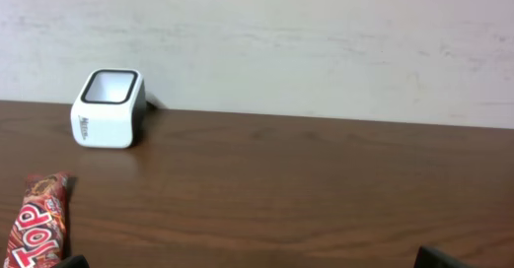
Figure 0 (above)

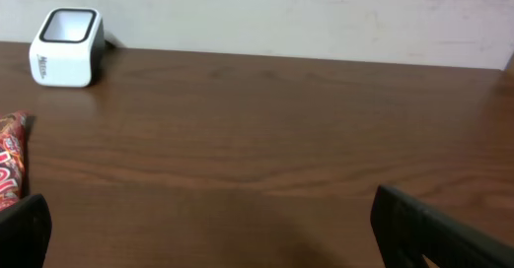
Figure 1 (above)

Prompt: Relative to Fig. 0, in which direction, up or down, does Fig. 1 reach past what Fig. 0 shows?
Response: down

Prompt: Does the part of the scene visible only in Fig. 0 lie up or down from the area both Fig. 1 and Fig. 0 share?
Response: up

